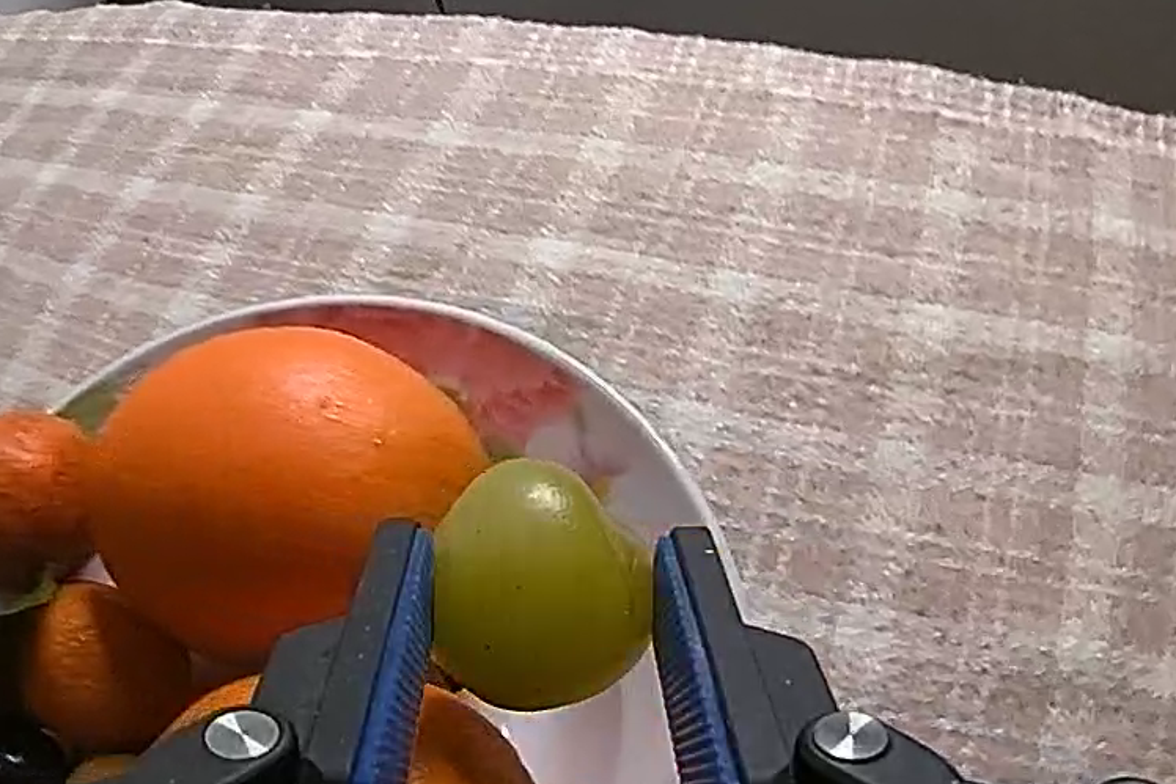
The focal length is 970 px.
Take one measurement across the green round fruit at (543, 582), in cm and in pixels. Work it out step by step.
True size ≈ 3.3 cm
Endpoints: (540, 711), (546, 463)
Size in the image = √((546 − 540)² + (711 − 463)²) = 248 px
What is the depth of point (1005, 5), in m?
0.516
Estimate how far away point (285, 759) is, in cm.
7.5
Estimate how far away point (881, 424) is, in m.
0.204
